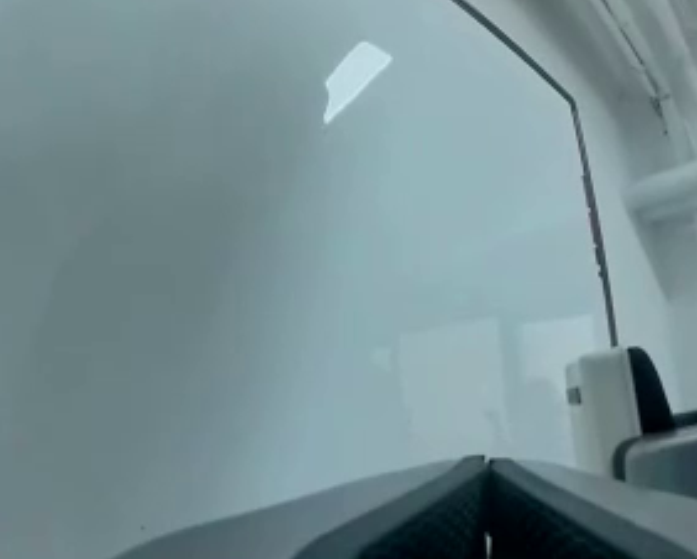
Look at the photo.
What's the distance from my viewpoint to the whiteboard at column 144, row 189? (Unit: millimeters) approximately 211mm
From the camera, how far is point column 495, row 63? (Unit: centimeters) approximately 43.2cm
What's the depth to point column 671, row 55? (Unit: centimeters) approximately 128.8cm
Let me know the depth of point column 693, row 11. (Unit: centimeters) approximately 131.3cm
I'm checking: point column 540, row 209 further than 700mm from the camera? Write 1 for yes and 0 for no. 0
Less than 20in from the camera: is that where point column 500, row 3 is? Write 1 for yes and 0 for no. 0
